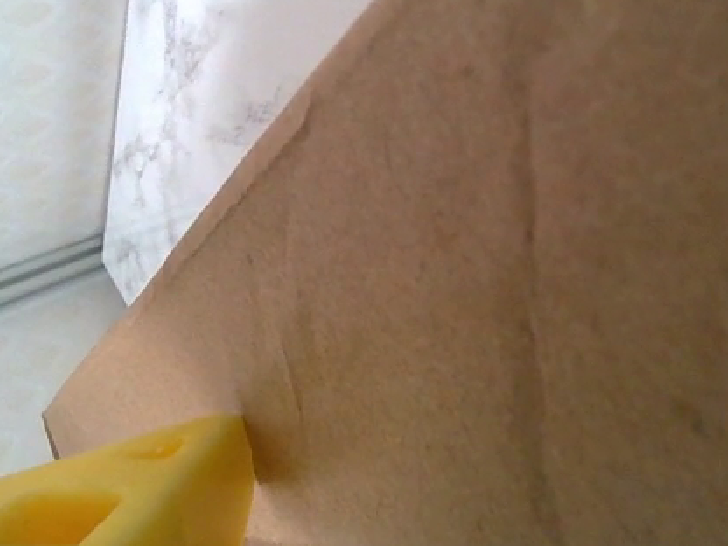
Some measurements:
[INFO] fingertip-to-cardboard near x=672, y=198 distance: 5.6 centimetres.
